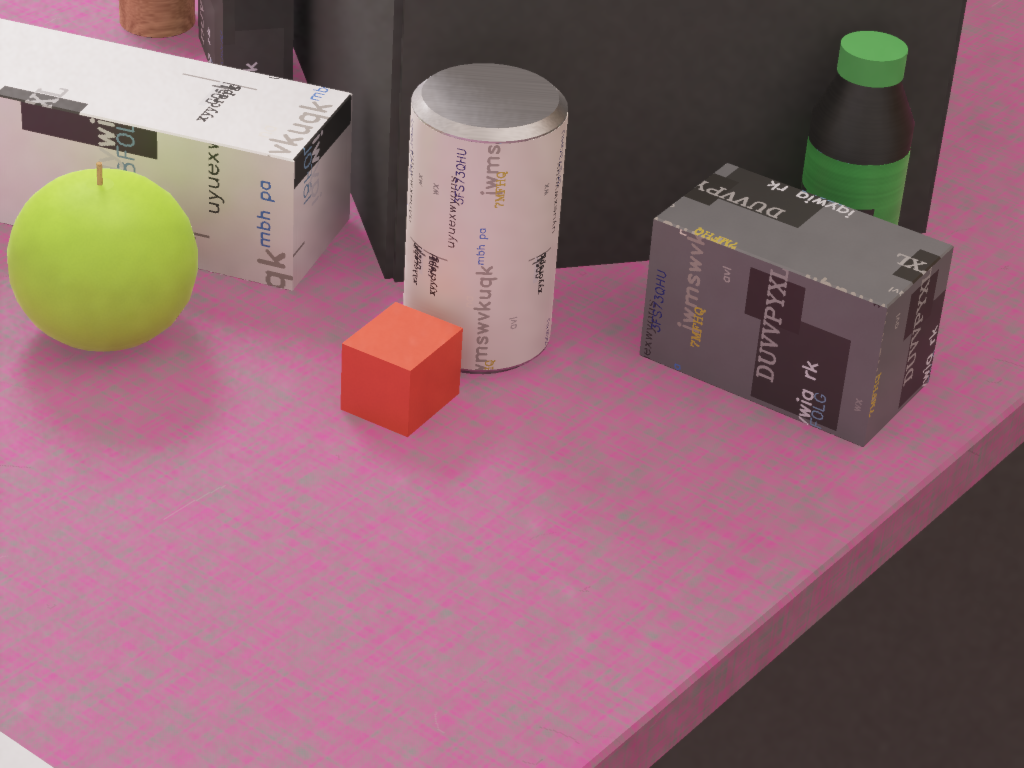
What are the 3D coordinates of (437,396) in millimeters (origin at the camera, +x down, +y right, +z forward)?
(5, -32, 1049)

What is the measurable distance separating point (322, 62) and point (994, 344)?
0.368 meters

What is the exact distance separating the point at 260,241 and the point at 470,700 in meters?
0.296

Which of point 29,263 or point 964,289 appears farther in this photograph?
point 964,289

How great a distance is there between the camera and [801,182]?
1.164 meters

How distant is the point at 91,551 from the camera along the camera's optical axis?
962 mm

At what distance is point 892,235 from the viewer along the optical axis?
1057 mm

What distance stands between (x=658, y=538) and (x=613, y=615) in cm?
5.3

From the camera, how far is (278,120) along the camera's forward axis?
1117mm

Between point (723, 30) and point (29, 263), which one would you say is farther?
point (723, 30)

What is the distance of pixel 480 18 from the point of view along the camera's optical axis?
3.516ft

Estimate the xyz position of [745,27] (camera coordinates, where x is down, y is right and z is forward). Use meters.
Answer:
(-0.160, 0.105, 1.108)

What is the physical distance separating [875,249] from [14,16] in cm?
53.5

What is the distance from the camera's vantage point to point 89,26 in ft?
4.379

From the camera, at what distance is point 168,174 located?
3.654 ft

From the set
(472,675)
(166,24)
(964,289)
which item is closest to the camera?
(472,675)

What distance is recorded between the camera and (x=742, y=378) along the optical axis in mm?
1071

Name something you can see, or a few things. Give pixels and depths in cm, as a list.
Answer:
- can (486,209): 102.8 cm
